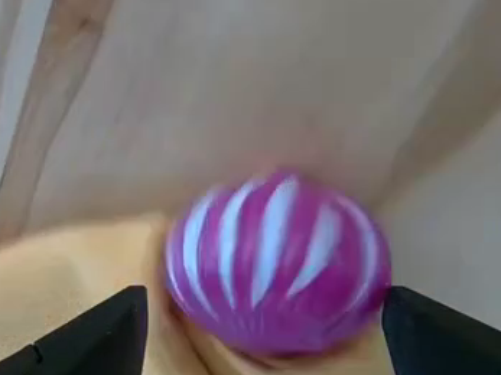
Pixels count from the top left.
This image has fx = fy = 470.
Is the magenta striped onion less than 3 cm away from the gripper tips or not? (yes/no)
Answer: Yes.
